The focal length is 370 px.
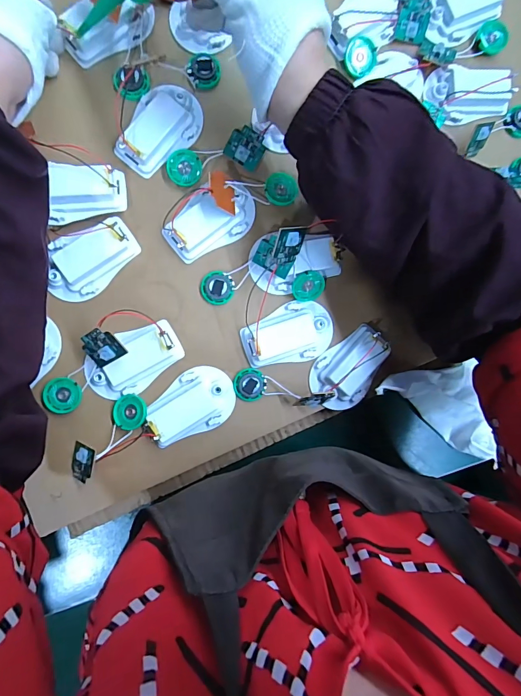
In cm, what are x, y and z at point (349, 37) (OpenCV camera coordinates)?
(7.6, -26.5, 31.8)

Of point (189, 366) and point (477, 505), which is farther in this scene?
point (189, 366)

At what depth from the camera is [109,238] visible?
0.970 feet

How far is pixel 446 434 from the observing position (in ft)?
1.22

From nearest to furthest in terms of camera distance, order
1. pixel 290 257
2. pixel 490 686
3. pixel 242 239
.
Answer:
pixel 490 686 < pixel 290 257 < pixel 242 239

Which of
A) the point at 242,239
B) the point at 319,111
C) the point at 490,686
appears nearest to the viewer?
the point at 490,686

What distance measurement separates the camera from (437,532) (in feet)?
0.68

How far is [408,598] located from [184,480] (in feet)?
0.72

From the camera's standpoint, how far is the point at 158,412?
307 mm

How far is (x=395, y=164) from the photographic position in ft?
0.76

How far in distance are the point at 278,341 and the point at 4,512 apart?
21.4 cm

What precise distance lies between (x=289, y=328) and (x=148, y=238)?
143mm

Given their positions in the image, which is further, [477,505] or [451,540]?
[477,505]

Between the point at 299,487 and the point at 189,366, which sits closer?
the point at 299,487

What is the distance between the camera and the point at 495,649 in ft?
0.50

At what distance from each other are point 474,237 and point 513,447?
0.13 m

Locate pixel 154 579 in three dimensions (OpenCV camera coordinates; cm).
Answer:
(-6.0, 13.1, 21.0)

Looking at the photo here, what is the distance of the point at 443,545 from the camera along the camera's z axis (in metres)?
0.20

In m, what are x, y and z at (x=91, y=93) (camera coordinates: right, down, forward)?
(-0.141, -0.212, 0.311)

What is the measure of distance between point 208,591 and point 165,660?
3.3 cm

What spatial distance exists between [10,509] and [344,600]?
0.575 ft

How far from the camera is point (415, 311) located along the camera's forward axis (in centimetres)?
27.4

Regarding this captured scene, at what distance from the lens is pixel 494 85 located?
0.33 metres
